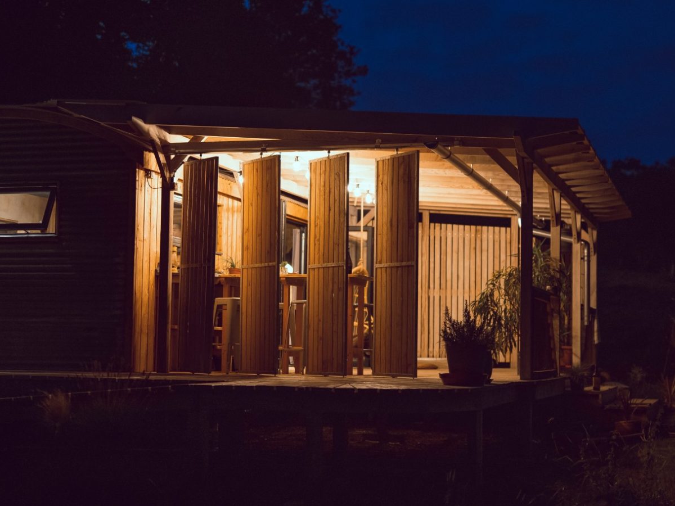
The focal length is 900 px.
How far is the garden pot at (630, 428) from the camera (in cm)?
968.0
